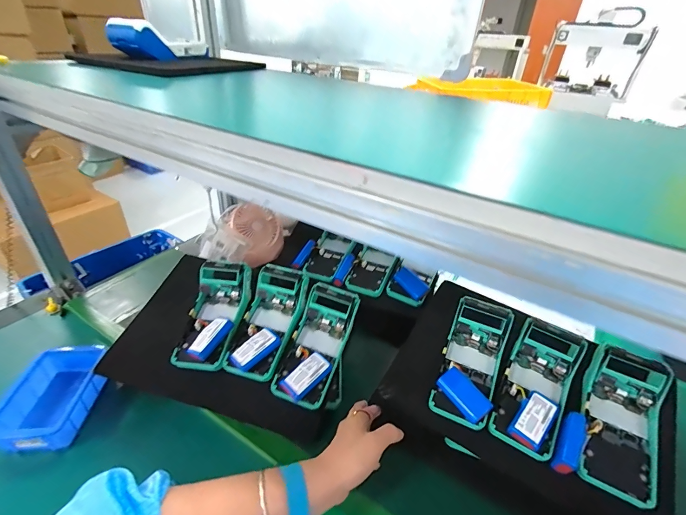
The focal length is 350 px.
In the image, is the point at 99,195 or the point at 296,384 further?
the point at 99,195

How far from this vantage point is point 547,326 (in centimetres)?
48.1

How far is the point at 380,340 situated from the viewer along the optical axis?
31.08 inches

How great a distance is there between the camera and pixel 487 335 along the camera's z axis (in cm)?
51.0

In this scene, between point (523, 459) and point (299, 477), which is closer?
point (299, 477)

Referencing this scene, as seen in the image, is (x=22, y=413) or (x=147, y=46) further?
(x=147, y=46)

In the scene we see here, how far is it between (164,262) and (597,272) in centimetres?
83.6

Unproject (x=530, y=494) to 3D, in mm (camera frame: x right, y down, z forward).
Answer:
(233, 296, 433)

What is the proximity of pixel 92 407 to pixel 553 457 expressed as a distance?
625 millimetres

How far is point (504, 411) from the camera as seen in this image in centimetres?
45.4

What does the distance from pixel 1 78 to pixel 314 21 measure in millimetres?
875

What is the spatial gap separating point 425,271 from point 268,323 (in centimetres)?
32.4

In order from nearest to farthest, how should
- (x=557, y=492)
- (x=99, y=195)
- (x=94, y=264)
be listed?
(x=557, y=492) → (x=94, y=264) → (x=99, y=195)

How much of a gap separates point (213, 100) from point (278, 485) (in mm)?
876

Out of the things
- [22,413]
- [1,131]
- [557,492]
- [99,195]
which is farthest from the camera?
[99,195]

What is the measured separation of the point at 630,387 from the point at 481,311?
19.8cm

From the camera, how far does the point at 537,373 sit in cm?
49.6

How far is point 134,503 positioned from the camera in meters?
0.285

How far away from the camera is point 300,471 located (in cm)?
36.0

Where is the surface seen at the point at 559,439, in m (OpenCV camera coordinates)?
(0.261, 0.220, 0.418)

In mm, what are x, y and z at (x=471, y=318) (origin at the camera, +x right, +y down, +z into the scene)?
(192, 91, 520)

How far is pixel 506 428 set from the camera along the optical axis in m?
0.431

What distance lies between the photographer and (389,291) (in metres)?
0.667
